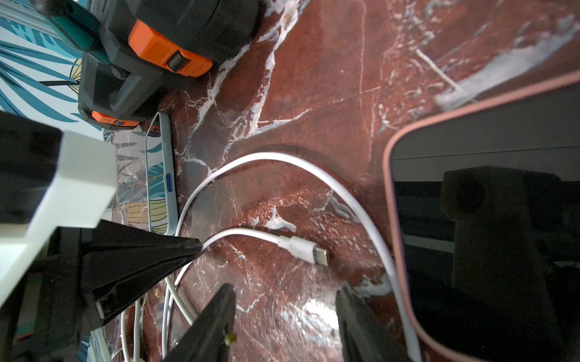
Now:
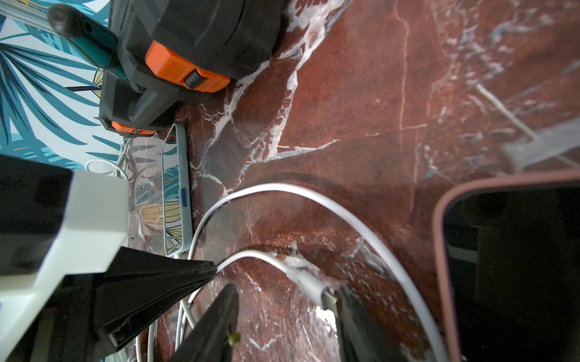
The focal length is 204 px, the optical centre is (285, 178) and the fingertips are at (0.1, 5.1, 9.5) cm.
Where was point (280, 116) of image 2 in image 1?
[260, 94]
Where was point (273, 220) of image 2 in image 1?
[254, 191]
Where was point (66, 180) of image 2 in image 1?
[56, 137]
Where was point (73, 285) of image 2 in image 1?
[59, 253]
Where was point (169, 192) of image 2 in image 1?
[153, 190]
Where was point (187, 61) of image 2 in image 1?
[170, 41]
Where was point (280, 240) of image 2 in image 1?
[261, 208]
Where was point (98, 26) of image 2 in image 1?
[79, 8]
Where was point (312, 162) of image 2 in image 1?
[289, 132]
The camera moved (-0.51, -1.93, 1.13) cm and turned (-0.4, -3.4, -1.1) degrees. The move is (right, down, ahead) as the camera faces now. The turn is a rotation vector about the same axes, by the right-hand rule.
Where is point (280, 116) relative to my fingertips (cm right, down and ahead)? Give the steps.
In image 1: (260, 94)
Lens distortion: small, but non-square pixels can throw off triangulation
Depth by eye ≈ 13.8 cm
Right of the camera ≈ -0.3 cm
Down from the camera ≈ -3.9 cm
Offset = (right, down, depth) - fingertips = (-0.3, -3.9, 13.8) - (0.1, 5.1, 9.5) = (-0.4, -9.0, 4.3) cm
Would closing now pinch that exact spot? no
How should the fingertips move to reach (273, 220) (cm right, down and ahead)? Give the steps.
In image 1: (254, 191)
Lens distortion: small
Without the rotation = (254, 191) rotated by (0.4, 3.4, 1.1) degrees = (266, 189)
Parallax in y = 189 - 220 = -31 px
Pixels from centre = 189 - 178 = 11 px
Depth = (focal length · move down - pixels from centre · move ahead) / parallax = (204 · (-1.93) - 11 · 1.13) / (-31) = (-393.72 - 12.43) / (-31) = -406.15 / (-31) = 13.1 cm
Right of the camera = (x - centre x) · depth / focal length = (273 - 285) · 13.1 / 204 = -0.8 cm
Down from the camera = (y - centre y) · depth / focal length = (220 - 178) · 13.1 / 204 = 2.7 cm
Offset = (right, down, depth) - fingertips = (-0.8, 2.7, 13.1) - (0.1, 5.1, 9.5) = (-0.9, -2.4, 3.6) cm
Would closing now pinch that exact spot? no
